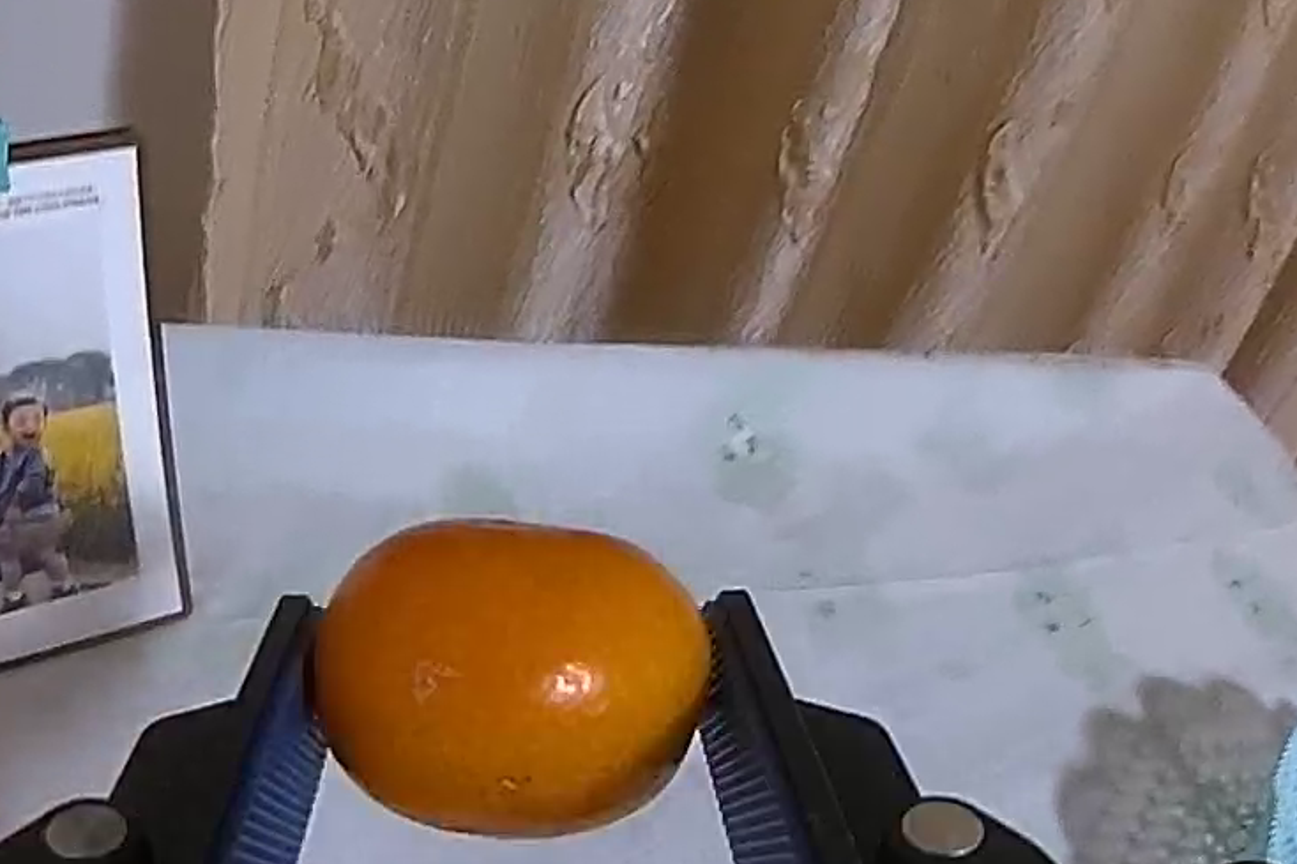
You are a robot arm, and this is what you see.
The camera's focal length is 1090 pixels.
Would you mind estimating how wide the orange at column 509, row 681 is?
Approximately 38 mm.

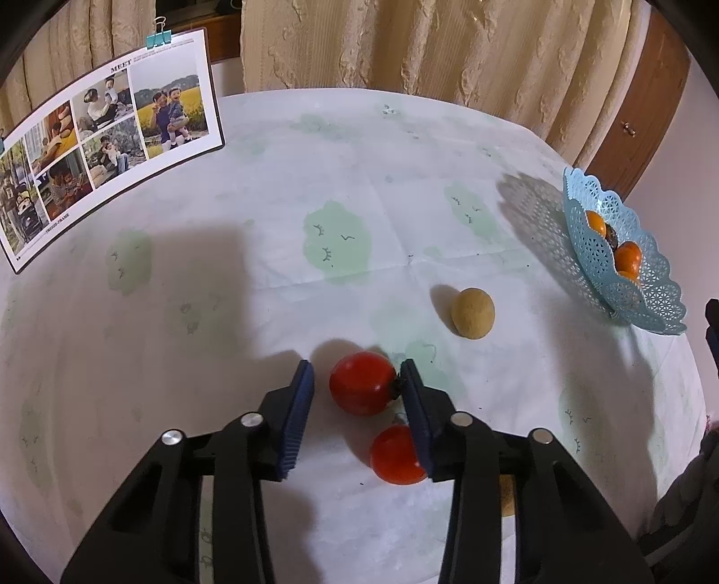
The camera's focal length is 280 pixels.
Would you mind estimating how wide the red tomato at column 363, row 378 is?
Approximately 26 mm.

